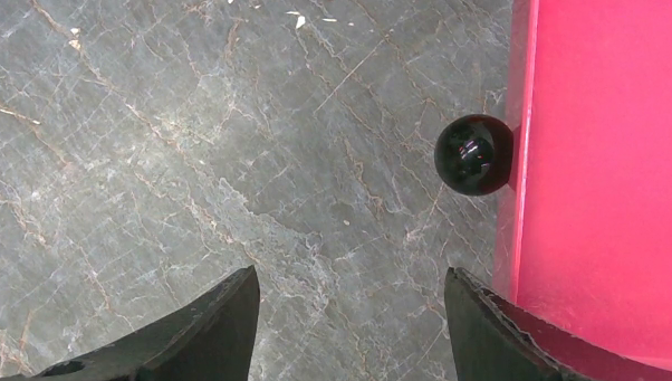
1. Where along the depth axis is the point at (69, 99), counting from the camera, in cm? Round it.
About 28 cm from the camera.
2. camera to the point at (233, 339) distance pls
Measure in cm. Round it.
The point at (233, 339) sits about 12 cm away.
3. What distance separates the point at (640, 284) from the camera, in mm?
It's roughly 180 mm from the lens.
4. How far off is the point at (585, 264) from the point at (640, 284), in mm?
~22 mm
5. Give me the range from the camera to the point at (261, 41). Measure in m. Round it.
Depth: 0.29 m.
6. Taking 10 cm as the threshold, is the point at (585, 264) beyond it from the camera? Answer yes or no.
Yes.
